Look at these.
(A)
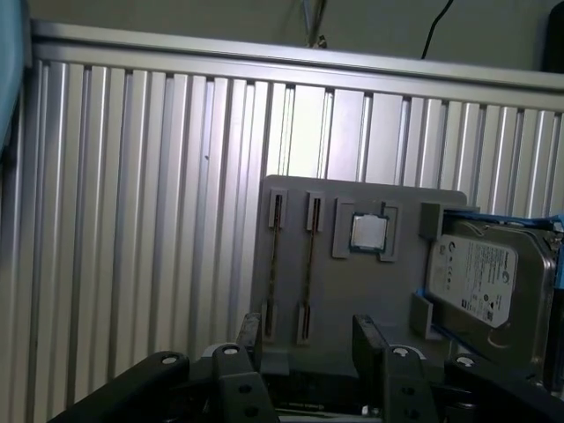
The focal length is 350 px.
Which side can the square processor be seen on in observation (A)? Right.
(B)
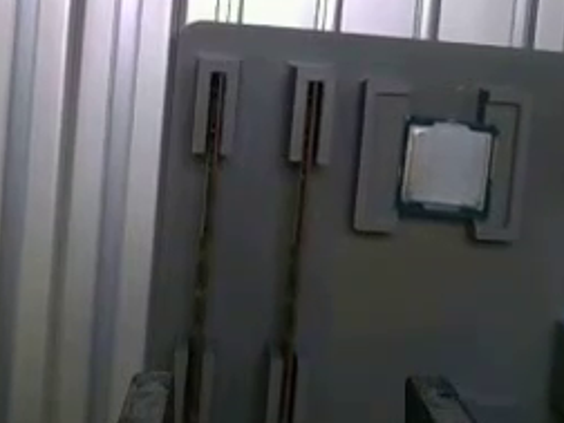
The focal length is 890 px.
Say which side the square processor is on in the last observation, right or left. Right.
